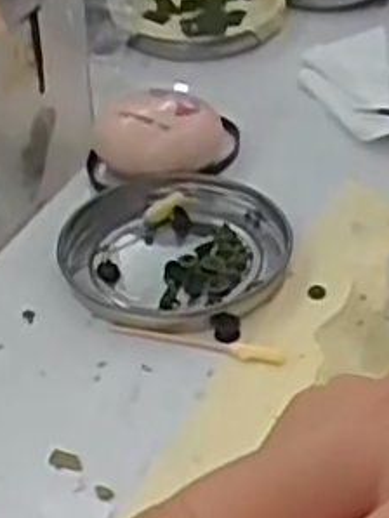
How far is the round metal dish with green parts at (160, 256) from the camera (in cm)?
37.5
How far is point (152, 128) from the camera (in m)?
0.399
